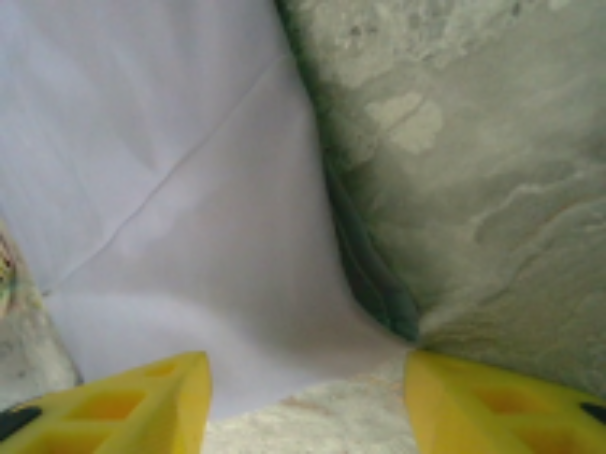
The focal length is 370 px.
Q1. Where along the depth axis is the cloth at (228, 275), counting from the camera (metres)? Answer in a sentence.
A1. In camera coordinates, the cloth at (228, 275) has a depth of 0.133 metres.

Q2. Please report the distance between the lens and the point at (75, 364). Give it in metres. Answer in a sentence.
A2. The camera sees the point at (75, 364) at a depth of 0.364 metres.

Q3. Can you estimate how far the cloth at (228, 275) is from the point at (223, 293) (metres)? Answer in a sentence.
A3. A string stretched from the point at (223, 293) to the cloth at (228, 275) would measure 0.009 metres.

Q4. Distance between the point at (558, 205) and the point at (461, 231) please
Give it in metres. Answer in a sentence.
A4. The point at (461, 231) lies at a distance from the point at (558, 205) of about 0.017 metres.

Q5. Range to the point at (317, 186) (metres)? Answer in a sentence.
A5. Measured from the camera, the point at (317, 186) is 0.091 metres away.

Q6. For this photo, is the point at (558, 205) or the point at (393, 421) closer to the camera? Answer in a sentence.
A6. Between the point at (558, 205) and the point at (393, 421), the lens is nearest to the point at (558, 205).

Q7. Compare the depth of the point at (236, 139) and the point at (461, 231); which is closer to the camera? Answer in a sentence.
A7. Depth-wise, of the point at (236, 139) and the point at (461, 231), the nearer is the point at (461, 231).

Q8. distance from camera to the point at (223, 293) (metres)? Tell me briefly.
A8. The depth of the point at (223, 293) is 0.138 metres.

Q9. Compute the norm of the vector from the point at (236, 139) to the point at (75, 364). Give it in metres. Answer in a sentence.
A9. In the real scene, the point at (236, 139) and the point at (75, 364) are separated by 0.369 metres, point to point.

